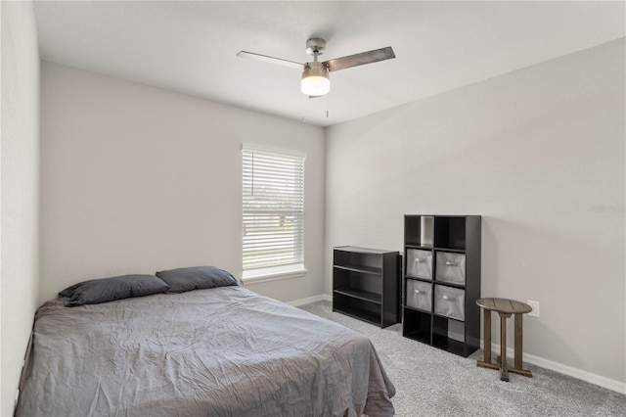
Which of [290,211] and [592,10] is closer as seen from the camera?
[592,10]

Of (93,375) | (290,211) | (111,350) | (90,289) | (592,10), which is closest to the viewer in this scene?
(93,375)

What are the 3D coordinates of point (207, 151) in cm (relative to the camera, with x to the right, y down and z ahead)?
(-121, -66, 384)

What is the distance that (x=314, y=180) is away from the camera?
16.1 feet

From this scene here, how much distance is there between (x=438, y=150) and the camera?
12.0ft

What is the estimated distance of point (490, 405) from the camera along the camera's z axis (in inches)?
89.4

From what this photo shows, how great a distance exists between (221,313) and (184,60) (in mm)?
2124

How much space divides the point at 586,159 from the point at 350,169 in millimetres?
2603

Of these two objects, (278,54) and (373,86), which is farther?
(373,86)

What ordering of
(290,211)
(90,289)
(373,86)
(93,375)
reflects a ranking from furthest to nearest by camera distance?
(290,211), (373,86), (90,289), (93,375)

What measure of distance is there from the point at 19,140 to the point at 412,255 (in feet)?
10.7

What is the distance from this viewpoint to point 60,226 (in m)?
2.93

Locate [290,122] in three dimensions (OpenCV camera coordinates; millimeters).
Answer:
(-319, -1188, 4613)

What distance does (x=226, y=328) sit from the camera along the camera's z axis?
7.07 ft

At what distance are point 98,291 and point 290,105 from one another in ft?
8.97

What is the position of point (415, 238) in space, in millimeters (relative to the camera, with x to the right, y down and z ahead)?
(1161, 339, 3773)

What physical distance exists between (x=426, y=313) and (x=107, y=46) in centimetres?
385

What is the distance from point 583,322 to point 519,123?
5.75 ft

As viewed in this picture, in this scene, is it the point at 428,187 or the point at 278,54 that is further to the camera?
the point at 428,187

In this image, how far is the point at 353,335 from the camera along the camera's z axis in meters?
2.02

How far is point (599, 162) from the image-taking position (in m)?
2.61

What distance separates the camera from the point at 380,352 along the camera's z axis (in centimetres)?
312

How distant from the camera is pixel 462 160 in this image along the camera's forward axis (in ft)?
11.4
